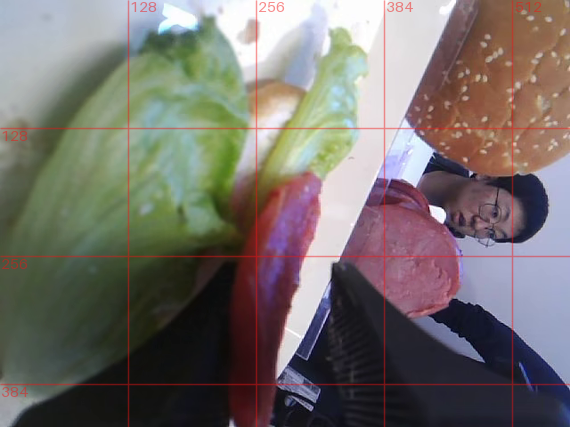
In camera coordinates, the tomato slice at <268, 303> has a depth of 3.9 inches.
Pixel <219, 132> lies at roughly 3.4 inches from the camera.
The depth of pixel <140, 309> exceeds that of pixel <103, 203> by 1.0 inches.
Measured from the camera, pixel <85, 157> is 2.6 inches away.
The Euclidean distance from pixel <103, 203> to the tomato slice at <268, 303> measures 1.8 inches.
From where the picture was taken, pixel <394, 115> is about 7.7 inches away.
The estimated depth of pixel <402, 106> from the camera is 7.6 inches.
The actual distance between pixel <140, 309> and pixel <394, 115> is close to 5.6 inches.
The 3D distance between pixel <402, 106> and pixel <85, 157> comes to 6.0 inches.
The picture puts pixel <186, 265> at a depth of 4.0 inches.
